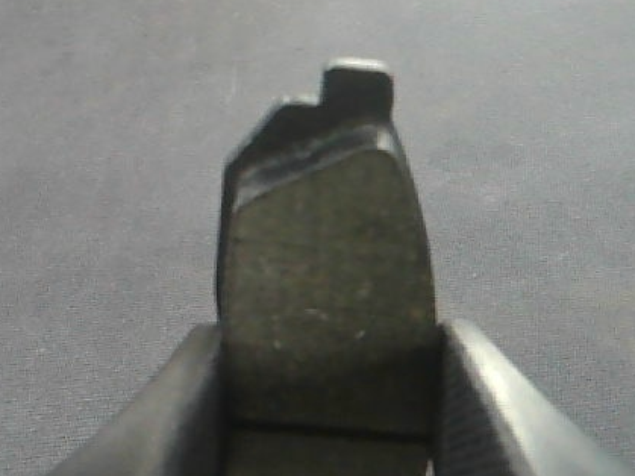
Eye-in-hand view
Which is nearest the camera out of the point at [68, 273] and the point at [238, 137]?
A. the point at [68, 273] B. the point at [238, 137]
A. the point at [68, 273]
Which is nearest the camera out of the point at [44, 197] and the point at [25, 411]?
A. the point at [44, 197] B. the point at [25, 411]
B. the point at [25, 411]
Which is nearest the camera out of the point at [84, 229] and the point at [140, 335]?
A. the point at [84, 229] B. the point at [140, 335]
B. the point at [140, 335]
i need the depth for the point at [556, 366]
A. 1.625 m B. 0.409 m C. 0.816 m D. 0.205 m
B. 0.409 m
The point at [25, 411] and the point at [140, 335]: distance?
A. 0.069 m B. 0.139 m C. 0.277 m
A. 0.069 m
Estimate how far the point at [556, 366] lies from the point at [68, 273] in the physical scene.
A. 0.294 m B. 0.438 m
A. 0.294 m
